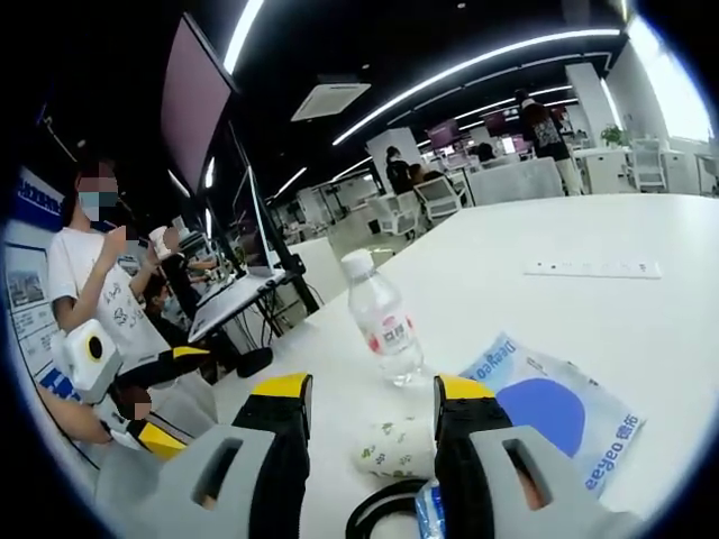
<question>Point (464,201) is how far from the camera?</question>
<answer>Roughly 2.83 m.</answer>
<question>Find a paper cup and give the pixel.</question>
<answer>(393,447)</answer>
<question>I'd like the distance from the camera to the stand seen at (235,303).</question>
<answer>Roughly 0.45 m.</answer>
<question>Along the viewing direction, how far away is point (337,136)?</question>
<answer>Roughly 4.48 m.</answer>
